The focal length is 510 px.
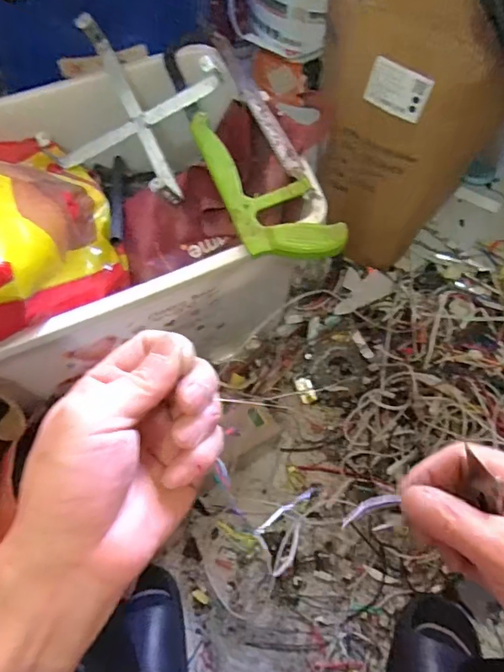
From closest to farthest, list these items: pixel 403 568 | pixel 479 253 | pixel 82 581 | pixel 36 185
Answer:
pixel 82 581 → pixel 36 185 → pixel 403 568 → pixel 479 253

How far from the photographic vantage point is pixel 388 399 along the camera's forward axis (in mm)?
803

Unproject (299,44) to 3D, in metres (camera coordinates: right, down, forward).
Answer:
(0.095, -0.583, 1.015)

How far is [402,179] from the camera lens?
0.78 m

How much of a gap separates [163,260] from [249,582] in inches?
18.56

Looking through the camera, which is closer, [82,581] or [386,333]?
[82,581]

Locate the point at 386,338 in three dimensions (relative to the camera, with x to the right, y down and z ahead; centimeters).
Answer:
(22.2, 0.5, 83.8)

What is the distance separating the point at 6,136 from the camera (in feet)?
2.24

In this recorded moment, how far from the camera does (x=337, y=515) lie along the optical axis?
75.6cm

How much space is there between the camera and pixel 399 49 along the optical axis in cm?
64.7

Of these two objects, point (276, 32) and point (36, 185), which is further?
point (276, 32)

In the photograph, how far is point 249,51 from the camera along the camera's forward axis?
122.9cm

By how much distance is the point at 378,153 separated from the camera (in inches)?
29.59

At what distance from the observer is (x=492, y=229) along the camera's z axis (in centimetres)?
100.2

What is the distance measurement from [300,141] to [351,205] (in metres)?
0.22

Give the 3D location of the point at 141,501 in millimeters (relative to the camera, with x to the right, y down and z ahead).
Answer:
(-54, 81, 248)

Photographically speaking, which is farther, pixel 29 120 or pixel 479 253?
pixel 479 253

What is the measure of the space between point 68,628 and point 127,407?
102mm

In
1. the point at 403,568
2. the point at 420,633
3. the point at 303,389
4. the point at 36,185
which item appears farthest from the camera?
the point at 303,389

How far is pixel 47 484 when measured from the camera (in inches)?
8.90

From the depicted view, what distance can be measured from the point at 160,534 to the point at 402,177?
67.6cm

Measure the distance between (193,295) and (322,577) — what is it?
1.434 ft

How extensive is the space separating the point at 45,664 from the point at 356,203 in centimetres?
77.2
